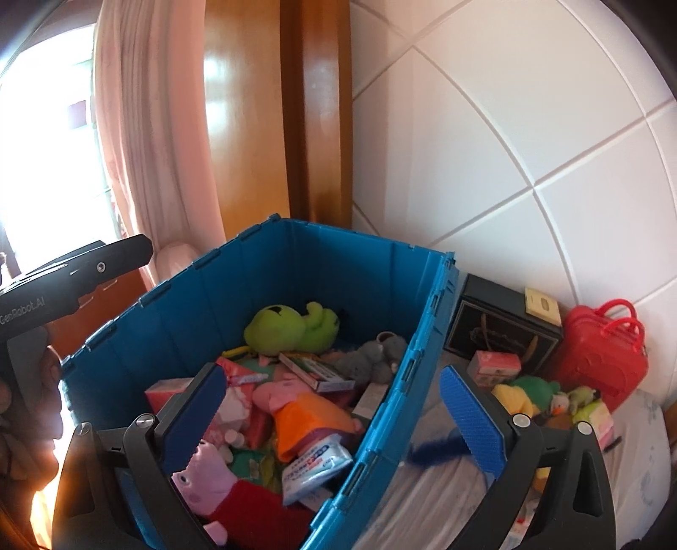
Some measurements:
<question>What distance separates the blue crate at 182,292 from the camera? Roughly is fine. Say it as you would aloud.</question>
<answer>Forty centimetres.</answer>
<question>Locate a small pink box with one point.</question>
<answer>494,366</answer>
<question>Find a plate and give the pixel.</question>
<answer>No plate in this image.</answer>
